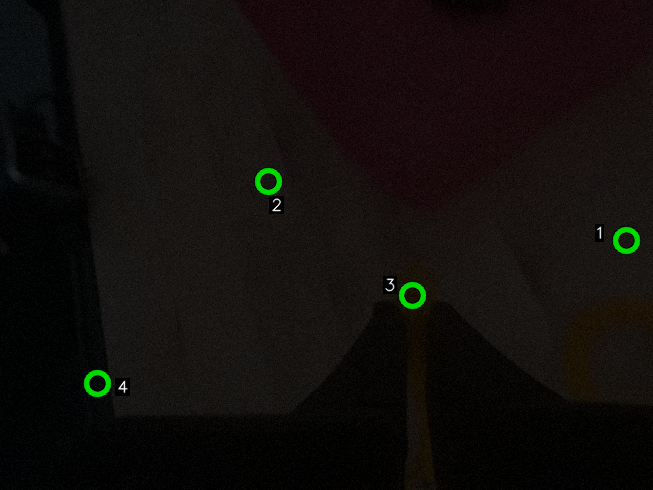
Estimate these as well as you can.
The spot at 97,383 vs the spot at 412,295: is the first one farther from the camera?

yes

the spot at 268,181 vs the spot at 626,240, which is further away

I think the spot at 268,181.

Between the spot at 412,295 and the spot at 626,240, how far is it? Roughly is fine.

They're about 14 centimetres apart.

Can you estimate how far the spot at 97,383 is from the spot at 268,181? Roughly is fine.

Just about 16 centimetres.

